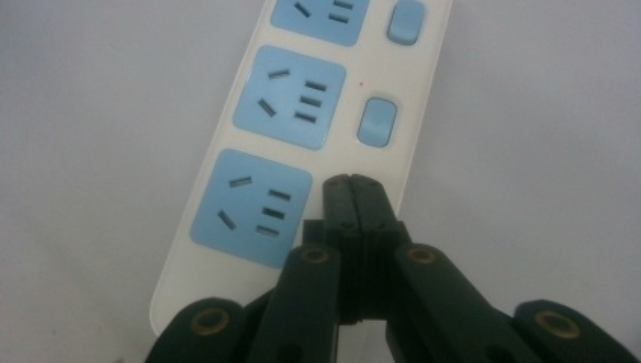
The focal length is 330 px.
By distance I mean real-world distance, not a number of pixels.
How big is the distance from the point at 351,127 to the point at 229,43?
8.1cm

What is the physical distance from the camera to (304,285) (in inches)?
2.48

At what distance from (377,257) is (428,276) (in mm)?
15

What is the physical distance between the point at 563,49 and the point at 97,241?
232 millimetres

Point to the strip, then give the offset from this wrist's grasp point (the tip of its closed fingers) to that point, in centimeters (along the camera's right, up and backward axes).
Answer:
[229,152], offset (-4.1, 1.7, -0.4)

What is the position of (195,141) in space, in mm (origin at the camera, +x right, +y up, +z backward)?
(-56, 18, -148)

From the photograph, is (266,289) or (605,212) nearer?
(266,289)

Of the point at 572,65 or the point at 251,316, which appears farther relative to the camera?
the point at 572,65

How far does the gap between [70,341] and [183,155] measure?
0.087 metres

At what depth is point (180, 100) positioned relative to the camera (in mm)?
151

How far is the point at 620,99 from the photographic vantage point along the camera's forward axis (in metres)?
0.154

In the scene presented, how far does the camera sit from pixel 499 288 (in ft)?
0.451

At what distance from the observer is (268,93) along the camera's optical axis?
0.121m

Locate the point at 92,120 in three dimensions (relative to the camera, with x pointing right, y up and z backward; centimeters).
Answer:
(-10.3, 2.8, -14.9)

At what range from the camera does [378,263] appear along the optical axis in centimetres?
7.8

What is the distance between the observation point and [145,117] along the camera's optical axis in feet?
0.490

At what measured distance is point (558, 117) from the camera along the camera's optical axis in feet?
0.499

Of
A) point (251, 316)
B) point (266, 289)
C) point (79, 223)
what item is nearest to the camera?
point (251, 316)
